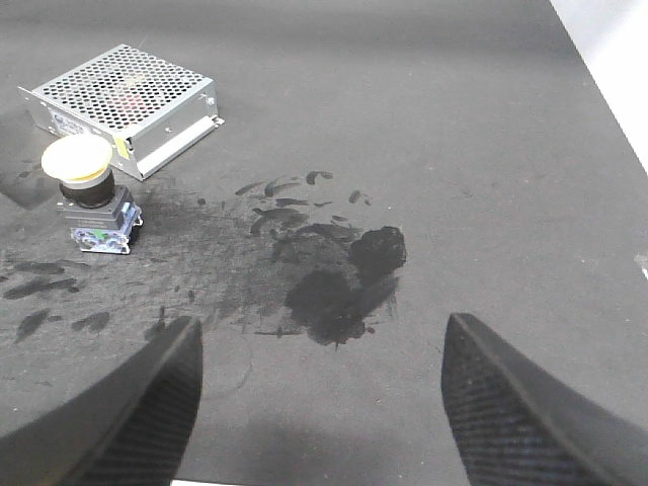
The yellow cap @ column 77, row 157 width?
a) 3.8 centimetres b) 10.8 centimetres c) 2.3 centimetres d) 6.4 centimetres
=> a)
